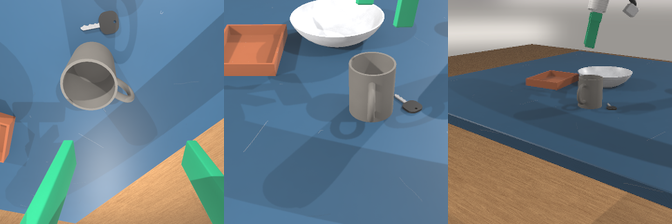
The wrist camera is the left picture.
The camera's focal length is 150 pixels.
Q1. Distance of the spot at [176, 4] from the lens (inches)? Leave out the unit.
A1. 7.9

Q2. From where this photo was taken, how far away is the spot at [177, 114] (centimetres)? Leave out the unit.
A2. 31.3

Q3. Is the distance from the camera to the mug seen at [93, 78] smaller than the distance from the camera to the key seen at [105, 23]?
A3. nope

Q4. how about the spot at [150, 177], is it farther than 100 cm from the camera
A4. yep

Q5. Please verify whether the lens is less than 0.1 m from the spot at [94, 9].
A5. nope

